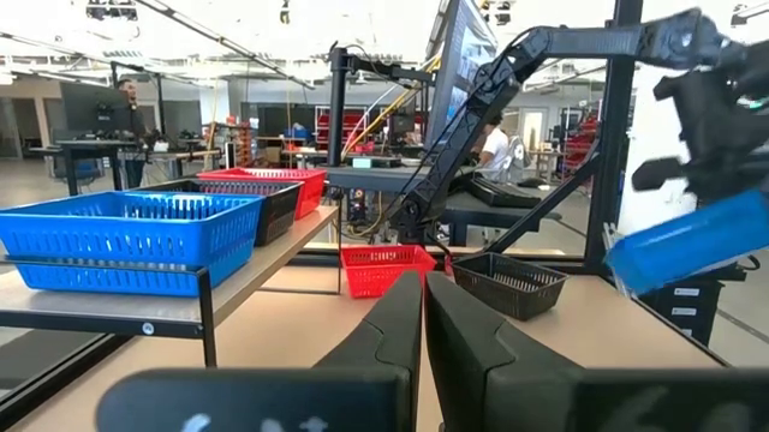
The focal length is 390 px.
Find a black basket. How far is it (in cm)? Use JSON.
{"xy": [530, 295], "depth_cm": 56.2}
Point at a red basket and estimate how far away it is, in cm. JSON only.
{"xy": [367, 270], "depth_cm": 63.5}
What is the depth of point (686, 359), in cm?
47.7
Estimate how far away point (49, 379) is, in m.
0.390
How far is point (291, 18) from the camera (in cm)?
380.2
